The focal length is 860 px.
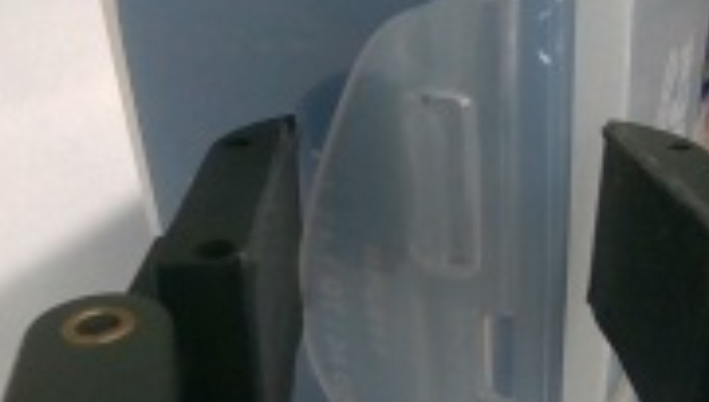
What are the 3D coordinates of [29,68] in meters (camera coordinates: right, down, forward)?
(-0.072, -0.029, 0.193)

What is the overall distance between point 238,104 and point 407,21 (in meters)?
0.041

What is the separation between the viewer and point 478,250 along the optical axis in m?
0.114

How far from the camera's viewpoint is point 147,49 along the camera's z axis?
14.5 cm

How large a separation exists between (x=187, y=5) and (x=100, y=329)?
7.0cm

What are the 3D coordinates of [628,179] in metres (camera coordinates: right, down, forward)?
(0.035, -0.003, 0.108)

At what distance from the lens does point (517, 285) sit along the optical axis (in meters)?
0.113

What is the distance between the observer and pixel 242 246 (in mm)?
86

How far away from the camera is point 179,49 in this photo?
140 mm

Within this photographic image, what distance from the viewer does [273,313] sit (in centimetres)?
9.3

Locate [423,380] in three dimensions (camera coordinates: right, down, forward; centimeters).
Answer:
(1.1, 2.8, 13.2)

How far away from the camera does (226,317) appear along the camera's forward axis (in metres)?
0.084

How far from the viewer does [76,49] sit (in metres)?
0.203

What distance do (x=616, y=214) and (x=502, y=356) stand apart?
26 mm

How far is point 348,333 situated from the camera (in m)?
0.138

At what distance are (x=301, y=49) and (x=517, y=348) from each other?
0.053 metres

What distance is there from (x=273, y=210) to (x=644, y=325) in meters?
0.045

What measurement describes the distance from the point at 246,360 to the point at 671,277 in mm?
47
